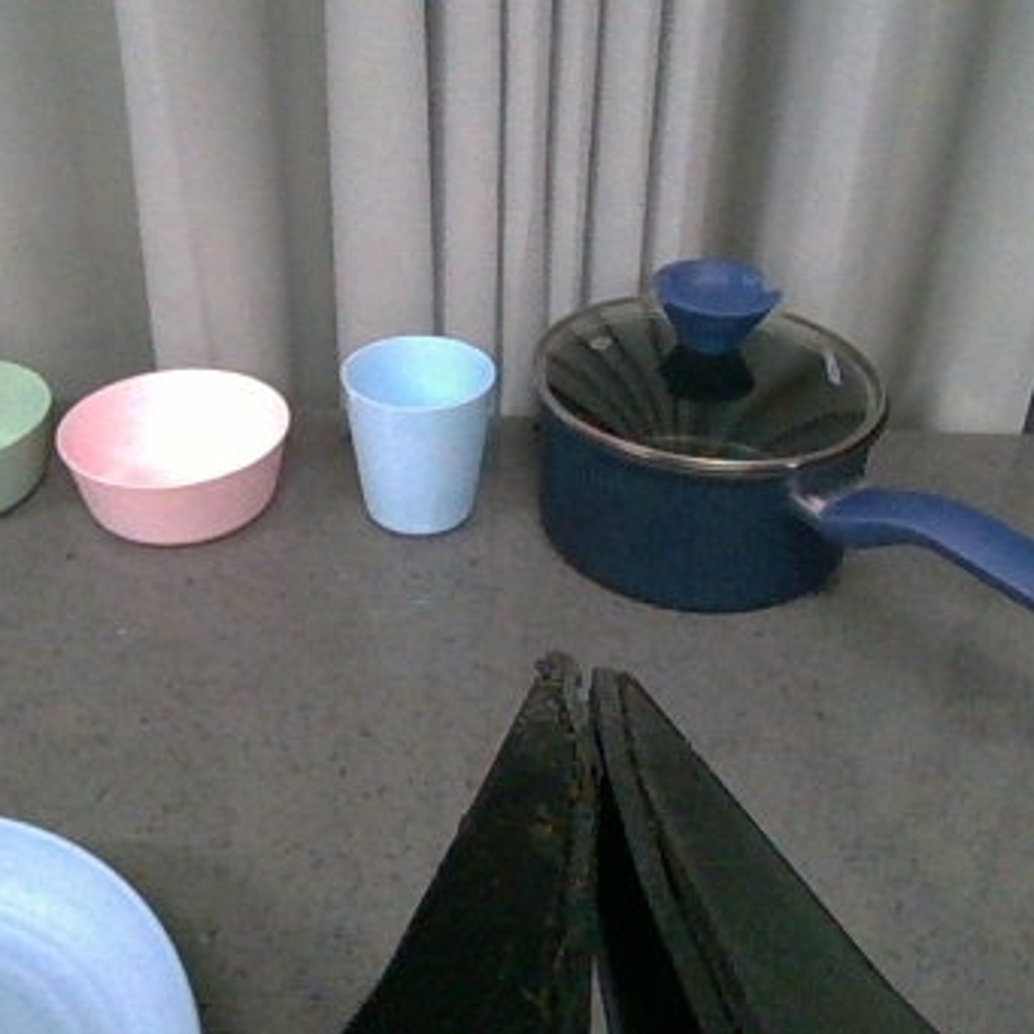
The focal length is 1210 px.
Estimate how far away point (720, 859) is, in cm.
7.5
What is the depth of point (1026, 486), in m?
0.649
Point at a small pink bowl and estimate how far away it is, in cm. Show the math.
Pixel: (168, 453)
Endpoints: (62, 457), (280, 457)
Size in the image = 280 - 62 = 218 px
Actual size ~ 11.3 cm
Depth = focal length * actual size / size in the image = 1210 * 11.3 / 218 = 62.7 cm
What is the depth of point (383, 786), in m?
0.465
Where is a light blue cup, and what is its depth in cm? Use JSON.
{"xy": [410, 453], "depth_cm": 57.4}
